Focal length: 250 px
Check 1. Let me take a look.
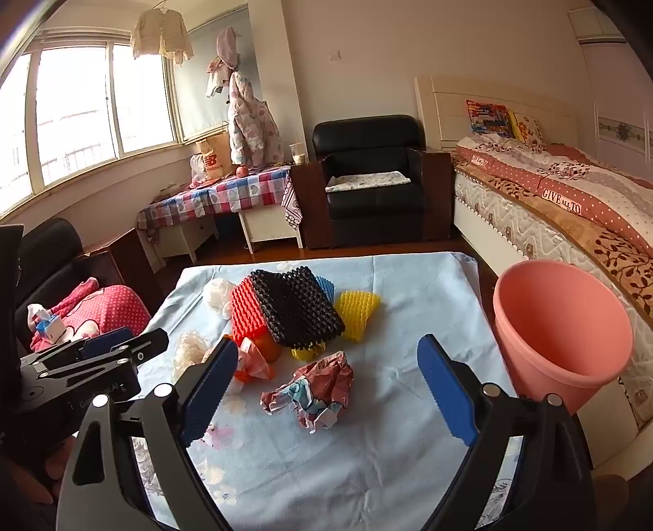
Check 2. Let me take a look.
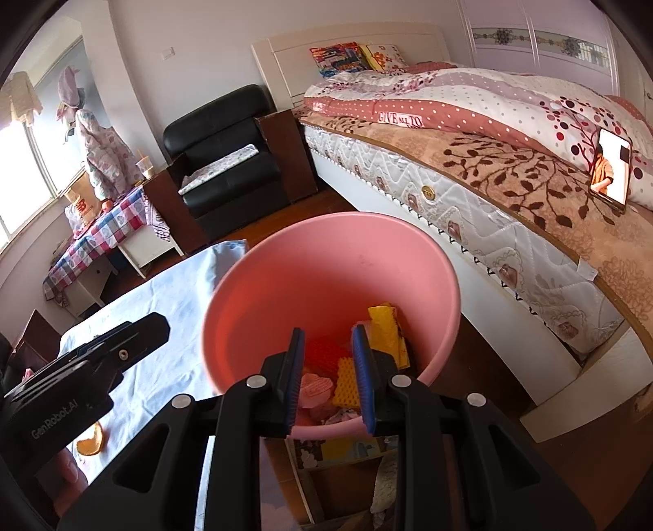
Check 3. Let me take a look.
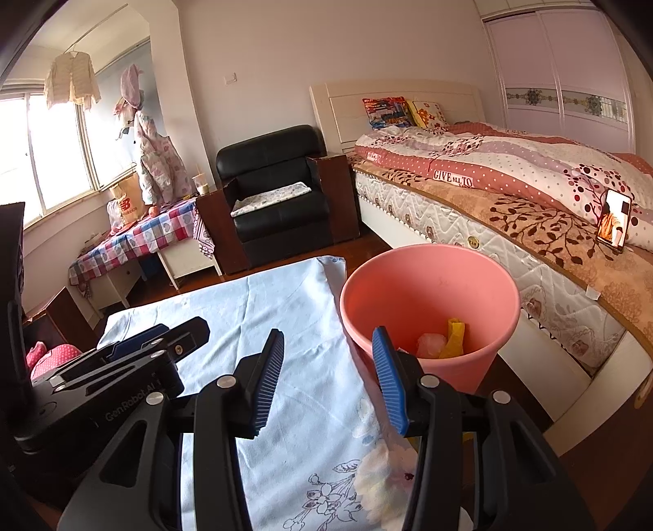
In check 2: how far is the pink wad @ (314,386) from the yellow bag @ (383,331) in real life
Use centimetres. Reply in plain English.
Taking depth into account, the yellow bag @ (383,331) and the pink wad @ (314,386) are 11 centimeters apart.
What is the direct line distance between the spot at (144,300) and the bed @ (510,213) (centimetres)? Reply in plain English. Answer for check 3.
From the spot at (144,300) to the bed @ (510,213) it is 212 centimeters.
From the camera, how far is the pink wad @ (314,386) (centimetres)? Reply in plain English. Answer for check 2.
Measured from the camera, the pink wad @ (314,386) is 29 centimeters away.
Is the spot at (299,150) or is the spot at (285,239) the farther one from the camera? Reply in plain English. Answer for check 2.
Between the spot at (299,150) and the spot at (285,239), the one lying at greater depth is the spot at (299,150).
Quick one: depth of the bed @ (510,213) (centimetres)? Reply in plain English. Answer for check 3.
The camera is separated from the bed @ (510,213) by 46 centimeters.
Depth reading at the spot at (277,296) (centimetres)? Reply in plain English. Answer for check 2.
Seen from the camera, the spot at (277,296) lies at a depth of 29 centimeters.
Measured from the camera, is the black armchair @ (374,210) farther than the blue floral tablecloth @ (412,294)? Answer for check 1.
Yes.
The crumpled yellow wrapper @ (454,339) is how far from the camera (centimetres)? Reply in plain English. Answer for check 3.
The estimated depth of the crumpled yellow wrapper @ (454,339) from the camera is 37 centimeters.
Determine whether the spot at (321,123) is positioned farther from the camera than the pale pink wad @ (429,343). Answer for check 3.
Yes.
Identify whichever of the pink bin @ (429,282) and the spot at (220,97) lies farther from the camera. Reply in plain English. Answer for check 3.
Checking the pink bin @ (429,282) against the spot at (220,97), the farther from the camera turns out to be the spot at (220,97).
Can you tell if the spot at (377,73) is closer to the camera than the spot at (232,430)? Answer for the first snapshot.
No.
